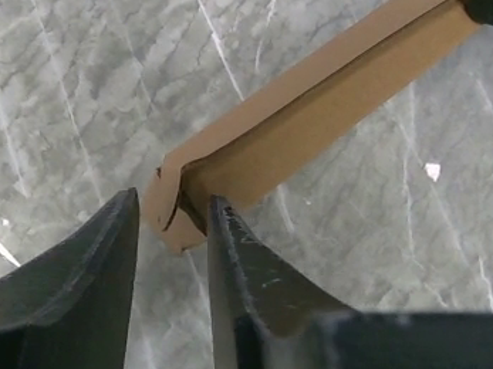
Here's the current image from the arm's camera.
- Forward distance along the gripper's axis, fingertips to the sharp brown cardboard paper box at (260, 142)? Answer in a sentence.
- Along the gripper's pointing direction, the sharp brown cardboard paper box at (260, 142) lies ahead of the fingertips by 0.03 meters.
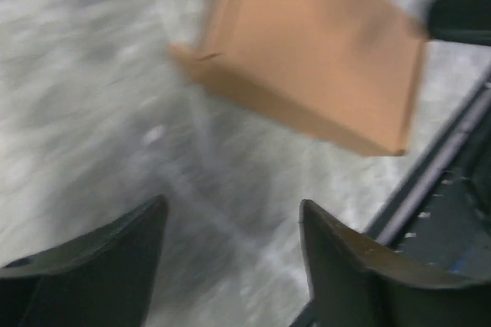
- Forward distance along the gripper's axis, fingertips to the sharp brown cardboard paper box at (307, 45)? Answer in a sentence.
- Along the gripper's pointing direction, the sharp brown cardboard paper box at (307, 45) lies ahead of the fingertips by 0.06 meters.
